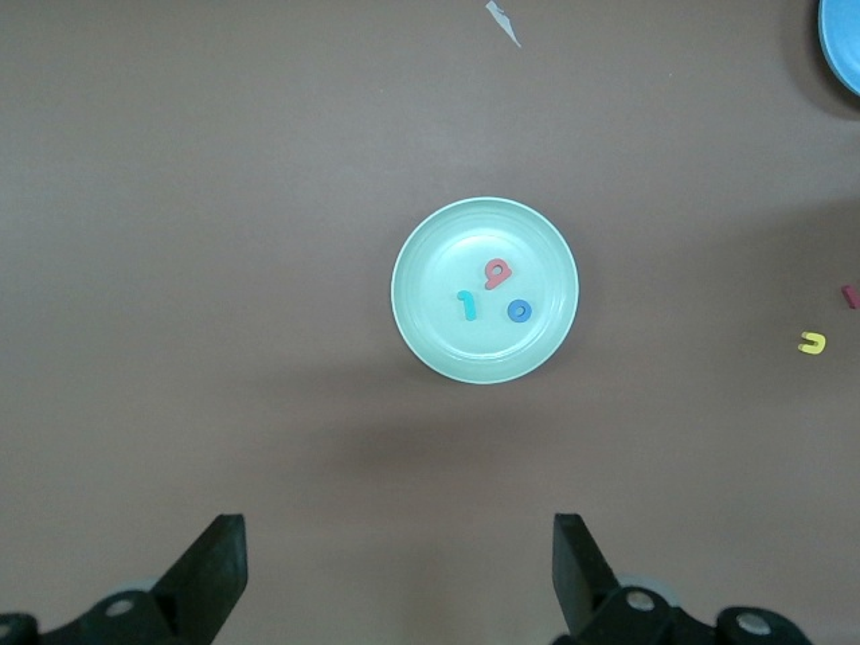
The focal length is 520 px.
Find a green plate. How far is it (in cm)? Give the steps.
Position in the image: (481, 323)
Edges: (418, 356), (550, 224)
Size in pixels = √((550 − 418)² + (356 − 224)²) = 187 px
Real size ≈ 19.6 cm
Distance = focal length × real size / size in pixels = 520 × 19.6 / 187 = 54.5 cm
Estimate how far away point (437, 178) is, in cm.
55.4
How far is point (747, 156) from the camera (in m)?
0.555
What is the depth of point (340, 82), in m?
0.537
